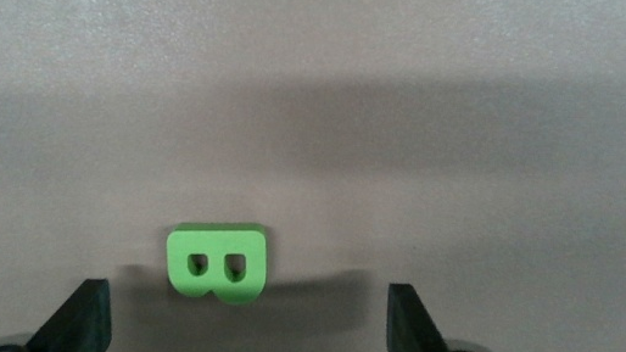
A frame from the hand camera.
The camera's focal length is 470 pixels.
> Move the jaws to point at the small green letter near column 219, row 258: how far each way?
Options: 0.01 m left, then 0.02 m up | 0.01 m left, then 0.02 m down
0.01 m left, then 0.02 m up
